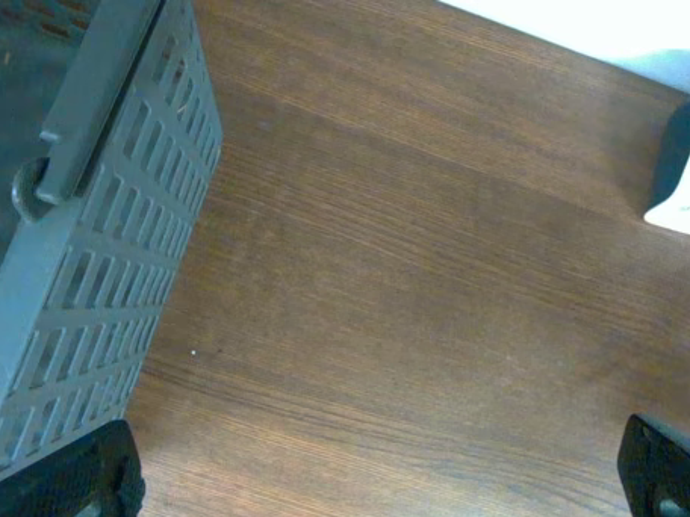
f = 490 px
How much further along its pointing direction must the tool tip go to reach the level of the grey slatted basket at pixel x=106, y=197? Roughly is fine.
The grey slatted basket at pixel x=106, y=197: 13 centimetres.

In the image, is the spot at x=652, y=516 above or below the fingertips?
In the image, the spot at x=652, y=516 is below the fingertips.

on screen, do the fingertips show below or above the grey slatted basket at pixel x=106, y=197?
The fingertips appear below the grey slatted basket at pixel x=106, y=197 in the frame.

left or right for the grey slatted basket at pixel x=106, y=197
Left.

